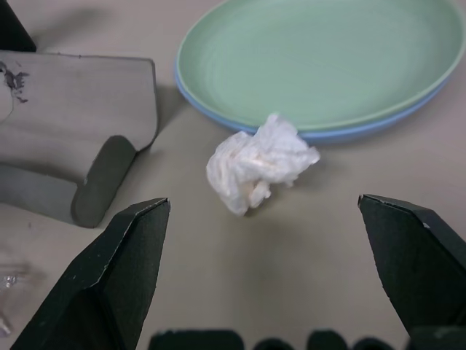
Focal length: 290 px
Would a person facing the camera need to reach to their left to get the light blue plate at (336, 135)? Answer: yes
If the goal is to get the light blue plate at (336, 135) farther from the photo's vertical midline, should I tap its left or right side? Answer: left
